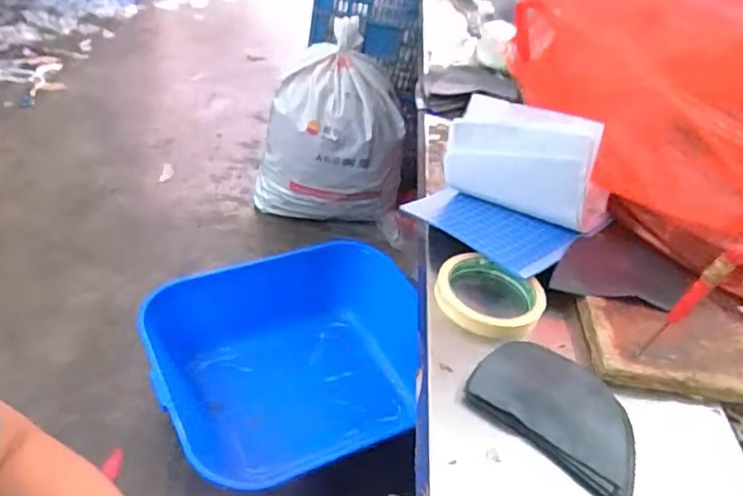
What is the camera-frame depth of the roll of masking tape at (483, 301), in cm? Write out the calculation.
Edge pixels: (436, 275), (539, 320)
Actual span parallel to the image plane ≈ 10.0 cm
Span in pixels = √((539 − 436)² + (320 − 275)²) = 112 px
Focal length ≈ 580 px
Distance from the camera = focal length × actual span / span in pixels = 580 × 10.0 / 112 = 51.8 cm
